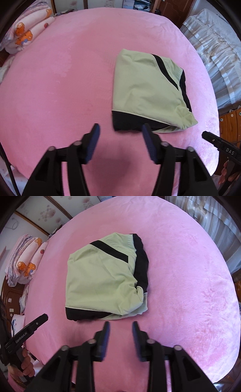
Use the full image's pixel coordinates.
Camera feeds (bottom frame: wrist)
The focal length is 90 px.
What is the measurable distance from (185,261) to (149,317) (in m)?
0.186

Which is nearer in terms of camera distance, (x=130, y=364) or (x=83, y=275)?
(x=130, y=364)

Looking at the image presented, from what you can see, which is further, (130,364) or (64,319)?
(64,319)

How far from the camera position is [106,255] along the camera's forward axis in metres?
0.264

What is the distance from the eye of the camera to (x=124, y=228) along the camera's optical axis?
0.324 metres

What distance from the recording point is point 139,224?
29.9cm

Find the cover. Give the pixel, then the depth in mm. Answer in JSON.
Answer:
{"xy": [188, 286], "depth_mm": 187}

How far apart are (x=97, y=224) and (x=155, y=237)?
0.443 metres

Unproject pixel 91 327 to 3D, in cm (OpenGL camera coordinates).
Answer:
(-9.4, -9.0, -27.5)

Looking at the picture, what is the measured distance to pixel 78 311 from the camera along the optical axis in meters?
0.252

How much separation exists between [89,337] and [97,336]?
21.4 centimetres

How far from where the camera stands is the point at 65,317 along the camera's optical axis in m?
0.336

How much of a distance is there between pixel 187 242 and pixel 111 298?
312mm

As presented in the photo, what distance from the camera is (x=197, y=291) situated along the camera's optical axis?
175 millimetres

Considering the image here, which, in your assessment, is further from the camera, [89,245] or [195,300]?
[89,245]

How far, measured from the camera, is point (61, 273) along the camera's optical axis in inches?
16.59

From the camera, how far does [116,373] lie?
8.06 inches

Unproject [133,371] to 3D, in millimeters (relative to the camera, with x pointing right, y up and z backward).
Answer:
(33, -189, -191)
